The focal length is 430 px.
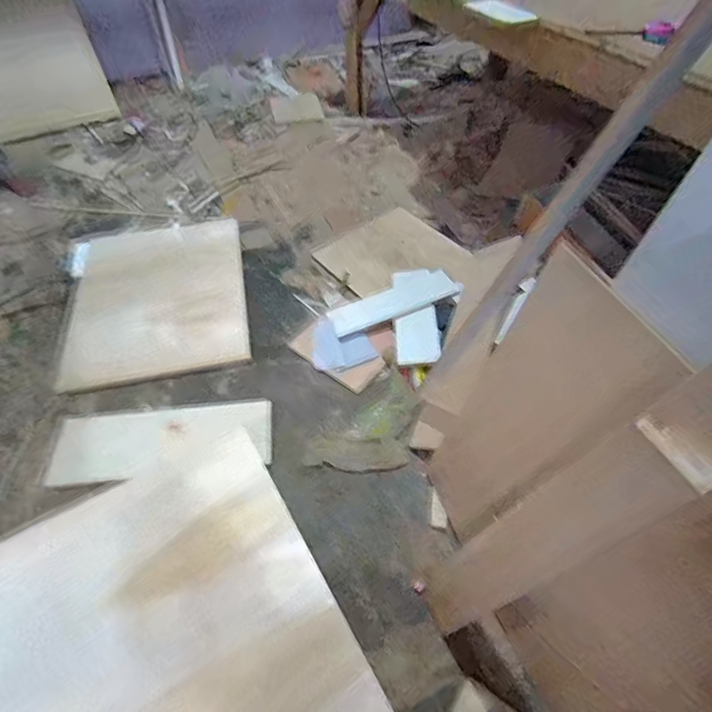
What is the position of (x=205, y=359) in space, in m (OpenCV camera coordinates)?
(-0.507, 0.011, 1.434)

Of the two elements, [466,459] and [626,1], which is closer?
[466,459]

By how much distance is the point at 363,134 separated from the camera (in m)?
2.149

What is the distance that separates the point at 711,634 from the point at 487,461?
1.361 ft

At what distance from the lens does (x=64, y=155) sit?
2256mm

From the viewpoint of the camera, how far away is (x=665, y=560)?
0.568 m

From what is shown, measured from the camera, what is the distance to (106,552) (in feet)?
2.890

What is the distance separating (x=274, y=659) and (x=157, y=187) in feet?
6.712

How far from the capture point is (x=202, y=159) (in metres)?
2.172

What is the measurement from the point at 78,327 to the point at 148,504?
2.874 feet

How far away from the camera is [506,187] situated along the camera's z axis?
1.800 m

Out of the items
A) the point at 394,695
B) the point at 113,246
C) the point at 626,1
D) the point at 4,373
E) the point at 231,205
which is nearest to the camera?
the point at 394,695

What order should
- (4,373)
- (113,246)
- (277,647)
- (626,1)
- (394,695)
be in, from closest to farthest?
(277,647), (394,695), (626,1), (4,373), (113,246)

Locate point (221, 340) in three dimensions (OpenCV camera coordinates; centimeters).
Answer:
(-46.3, -5.2, 146.6)

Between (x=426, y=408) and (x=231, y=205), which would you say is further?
(x=231, y=205)

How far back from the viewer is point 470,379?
45.73 inches

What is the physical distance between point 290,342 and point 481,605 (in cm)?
95.4

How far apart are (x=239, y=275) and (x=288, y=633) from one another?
1.215m

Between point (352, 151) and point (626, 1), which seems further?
point (352, 151)

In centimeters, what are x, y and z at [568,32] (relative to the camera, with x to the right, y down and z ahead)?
(55.3, -84.4, 111.3)

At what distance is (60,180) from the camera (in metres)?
2.111

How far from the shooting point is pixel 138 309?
1.584 metres

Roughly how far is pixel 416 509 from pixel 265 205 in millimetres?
1546
